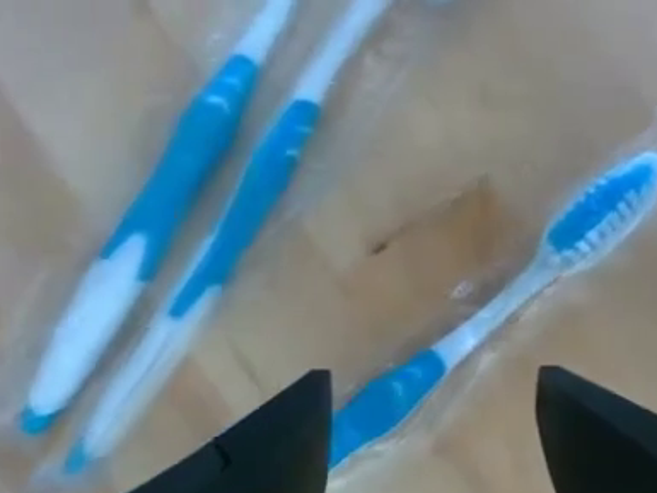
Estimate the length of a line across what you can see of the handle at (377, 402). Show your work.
Physical size ≈ 1.3 cm
Opposite edges: (364, 386), (396, 426)
Size in the image = √((396 − 364)² + (426 − 386)²) = 51 px
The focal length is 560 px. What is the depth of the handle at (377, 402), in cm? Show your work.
Depth = focal length × physical size / size in the image = 560 × 1.3 / 51 = 14.3 cm
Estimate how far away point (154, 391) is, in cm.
14.7
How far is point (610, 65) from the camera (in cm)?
12.0
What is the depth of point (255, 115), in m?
0.134
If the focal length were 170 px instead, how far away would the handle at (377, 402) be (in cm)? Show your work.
Depth = focal length × physical size / size in the image = 170 × 1.3 / 51 = 4.3 cm
